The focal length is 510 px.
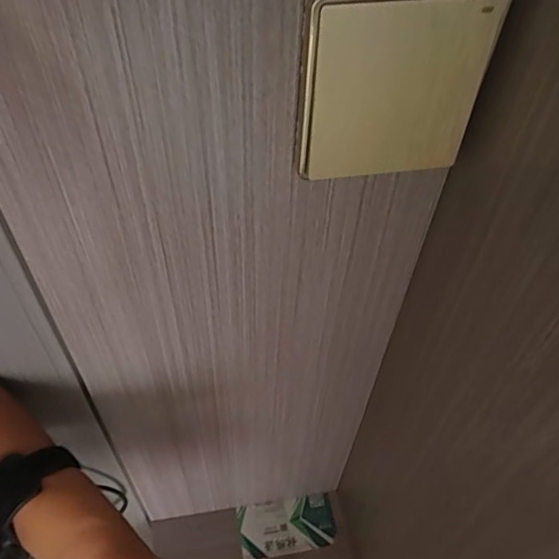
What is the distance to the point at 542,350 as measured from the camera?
22.9 cm

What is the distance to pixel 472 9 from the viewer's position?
0.22 m

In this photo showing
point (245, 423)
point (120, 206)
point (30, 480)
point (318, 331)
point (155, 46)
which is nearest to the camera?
point (155, 46)

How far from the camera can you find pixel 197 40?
211 millimetres

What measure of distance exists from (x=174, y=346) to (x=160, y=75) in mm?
198

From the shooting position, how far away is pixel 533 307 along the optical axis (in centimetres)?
23.3

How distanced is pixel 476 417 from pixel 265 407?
204mm

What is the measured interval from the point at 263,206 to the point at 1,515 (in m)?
0.25

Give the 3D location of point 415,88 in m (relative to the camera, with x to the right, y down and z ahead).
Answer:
(0.060, -0.085, 0.234)

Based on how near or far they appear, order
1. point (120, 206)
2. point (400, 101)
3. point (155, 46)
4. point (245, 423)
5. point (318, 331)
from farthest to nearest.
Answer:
1. point (245, 423)
2. point (318, 331)
3. point (120, 206)
4. point (400, 101)
5. point (155, 46)

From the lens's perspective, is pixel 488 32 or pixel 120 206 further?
pixel 120 206

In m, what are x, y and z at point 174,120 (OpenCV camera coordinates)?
(-0.049, -0.073, 0.233)

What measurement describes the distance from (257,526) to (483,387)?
1.464 feet

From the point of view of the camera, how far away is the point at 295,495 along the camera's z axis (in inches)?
25.43

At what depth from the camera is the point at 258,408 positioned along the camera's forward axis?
44.6cm

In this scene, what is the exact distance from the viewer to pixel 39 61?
0.20 meters

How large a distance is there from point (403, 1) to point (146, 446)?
1.320ft

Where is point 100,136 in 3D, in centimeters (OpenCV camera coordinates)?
(-8.3, -6.5, 23.3)

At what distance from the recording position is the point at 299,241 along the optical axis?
30.7cm

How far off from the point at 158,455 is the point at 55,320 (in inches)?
8.36

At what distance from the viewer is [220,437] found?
469mm

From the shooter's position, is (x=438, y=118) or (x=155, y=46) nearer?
(x=155, y=46)

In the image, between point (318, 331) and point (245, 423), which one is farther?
point (245, 423)
